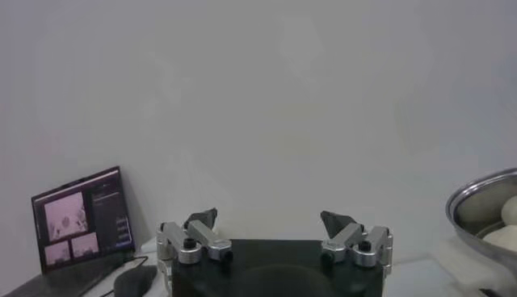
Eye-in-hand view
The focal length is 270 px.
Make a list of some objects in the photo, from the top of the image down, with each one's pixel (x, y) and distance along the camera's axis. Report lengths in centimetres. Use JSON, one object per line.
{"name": "metal bowl", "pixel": [474, 211], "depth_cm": 39.7}
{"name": "black laptop", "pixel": [84, 233], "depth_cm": 78.1}

